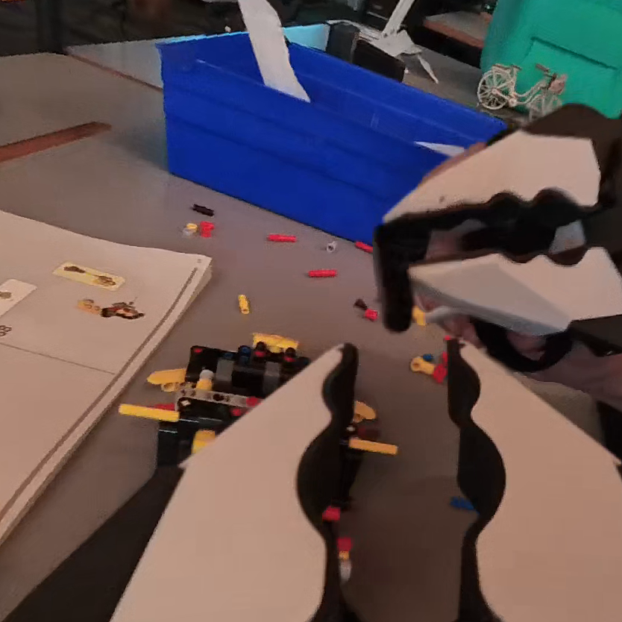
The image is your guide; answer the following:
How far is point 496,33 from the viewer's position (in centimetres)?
142.9

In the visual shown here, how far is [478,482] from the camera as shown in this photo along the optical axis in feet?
0.33

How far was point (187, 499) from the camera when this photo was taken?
3.49 inches

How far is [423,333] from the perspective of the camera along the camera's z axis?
45.1 cm

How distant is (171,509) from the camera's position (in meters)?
0.09

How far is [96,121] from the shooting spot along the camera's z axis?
66.2cm

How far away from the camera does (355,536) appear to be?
273 millimetres

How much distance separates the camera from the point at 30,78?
722 mm

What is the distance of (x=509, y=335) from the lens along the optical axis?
22.1 centimetres
